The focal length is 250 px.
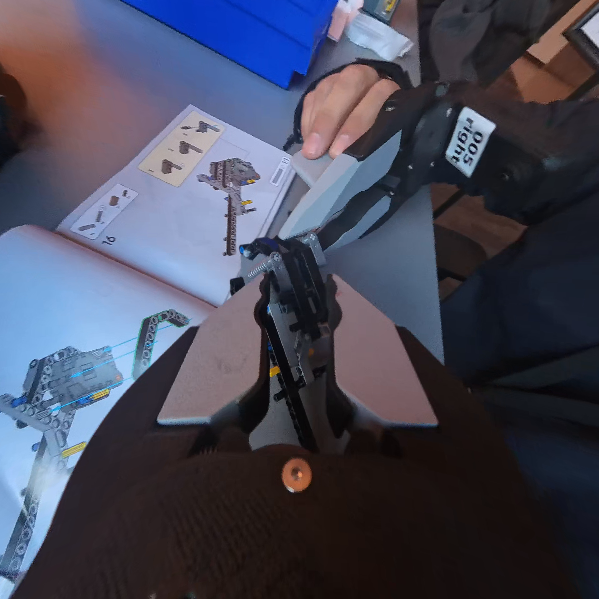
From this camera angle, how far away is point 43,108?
20.7 centimetres

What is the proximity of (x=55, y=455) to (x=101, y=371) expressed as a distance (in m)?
0.043

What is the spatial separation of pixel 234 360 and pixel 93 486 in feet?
0.132

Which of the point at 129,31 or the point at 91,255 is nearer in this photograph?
the point at 91,255

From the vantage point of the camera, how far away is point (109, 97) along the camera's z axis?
0.764 ft

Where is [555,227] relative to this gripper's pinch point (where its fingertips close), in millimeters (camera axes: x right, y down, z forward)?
(250, -56, 93)

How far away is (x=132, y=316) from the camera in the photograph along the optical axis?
147mm

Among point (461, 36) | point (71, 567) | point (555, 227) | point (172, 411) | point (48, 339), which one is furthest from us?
point (461, 36)

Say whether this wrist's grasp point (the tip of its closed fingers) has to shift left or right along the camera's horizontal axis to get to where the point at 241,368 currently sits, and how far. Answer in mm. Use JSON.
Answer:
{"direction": "left", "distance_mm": 17}

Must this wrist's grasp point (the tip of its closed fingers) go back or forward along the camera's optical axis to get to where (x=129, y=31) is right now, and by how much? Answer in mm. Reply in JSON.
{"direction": "forward", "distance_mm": 124}

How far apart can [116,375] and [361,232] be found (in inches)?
7.61

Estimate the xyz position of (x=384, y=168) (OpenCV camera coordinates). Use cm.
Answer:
(5.9, -9.1, 17.3)

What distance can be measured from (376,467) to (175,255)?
193 mm

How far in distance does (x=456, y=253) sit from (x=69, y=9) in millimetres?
585

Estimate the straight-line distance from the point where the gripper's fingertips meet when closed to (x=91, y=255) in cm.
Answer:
13.2

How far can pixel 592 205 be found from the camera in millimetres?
224

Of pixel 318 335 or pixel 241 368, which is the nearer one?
pixel 241 368

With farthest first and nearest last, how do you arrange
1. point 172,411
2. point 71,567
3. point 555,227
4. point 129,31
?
1. point 129,31
2. point 555,227
3. point 172,411
4. point 71,567

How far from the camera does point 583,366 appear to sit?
19.4 centimetres

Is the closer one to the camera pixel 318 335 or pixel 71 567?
pixel 71 567

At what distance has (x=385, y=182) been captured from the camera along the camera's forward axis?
20.3 cm

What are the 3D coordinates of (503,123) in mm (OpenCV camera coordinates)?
(133, -115, 164)

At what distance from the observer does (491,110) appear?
17.1 centimetres

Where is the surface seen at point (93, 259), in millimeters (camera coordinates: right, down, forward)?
(-129, -25, 158)

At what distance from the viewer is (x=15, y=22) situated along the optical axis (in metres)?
0.232

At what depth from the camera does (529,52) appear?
12.058 ft

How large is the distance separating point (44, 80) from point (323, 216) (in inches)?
11.06
